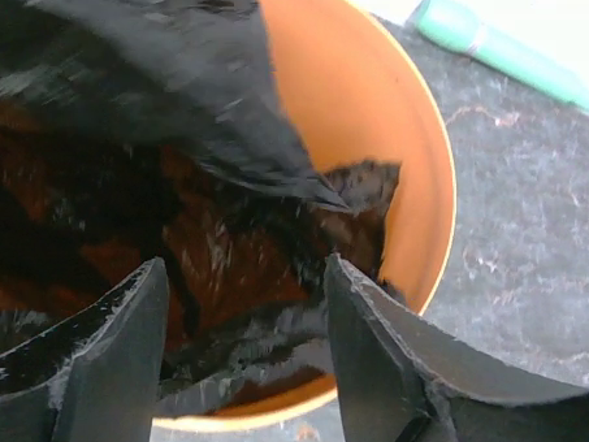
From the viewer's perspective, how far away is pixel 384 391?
8.9 cm

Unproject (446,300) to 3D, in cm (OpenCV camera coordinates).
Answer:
(14.2, 7.5, 54.5)

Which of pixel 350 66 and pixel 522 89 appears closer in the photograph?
pixel 350 66

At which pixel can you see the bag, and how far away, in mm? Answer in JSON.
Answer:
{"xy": [94, 25], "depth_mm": 144}

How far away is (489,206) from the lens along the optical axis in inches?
23.27

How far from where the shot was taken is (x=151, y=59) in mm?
154

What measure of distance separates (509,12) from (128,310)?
1.992ft

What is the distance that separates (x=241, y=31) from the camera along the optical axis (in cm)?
17.2

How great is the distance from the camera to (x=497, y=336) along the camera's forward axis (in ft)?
1.80

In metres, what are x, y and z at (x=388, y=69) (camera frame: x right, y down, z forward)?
(0.049, -0.081, 0.303)

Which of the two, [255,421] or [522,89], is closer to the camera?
[255,421]

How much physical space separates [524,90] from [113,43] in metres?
0.60

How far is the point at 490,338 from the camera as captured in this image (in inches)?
21.50

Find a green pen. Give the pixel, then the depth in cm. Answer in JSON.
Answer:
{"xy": [497, 44], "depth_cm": 62.2}

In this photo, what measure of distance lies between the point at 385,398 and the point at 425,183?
218mm

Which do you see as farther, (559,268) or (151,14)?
(559,268)

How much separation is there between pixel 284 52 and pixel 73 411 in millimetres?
296

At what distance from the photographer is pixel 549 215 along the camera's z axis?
60.9 cm

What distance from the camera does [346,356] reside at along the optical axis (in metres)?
0.12
